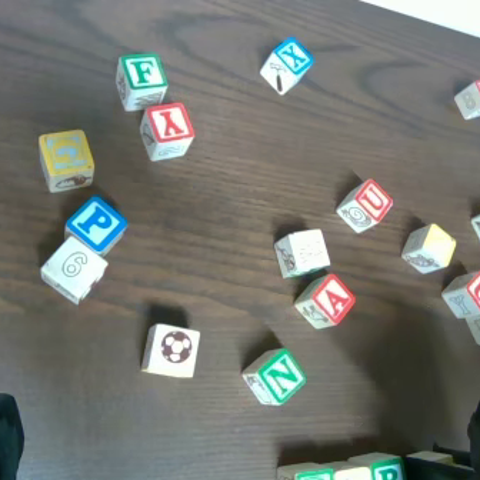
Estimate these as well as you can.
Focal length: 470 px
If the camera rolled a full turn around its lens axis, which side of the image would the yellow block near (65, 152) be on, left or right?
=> left
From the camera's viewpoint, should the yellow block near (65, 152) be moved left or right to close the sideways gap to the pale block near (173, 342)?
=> right
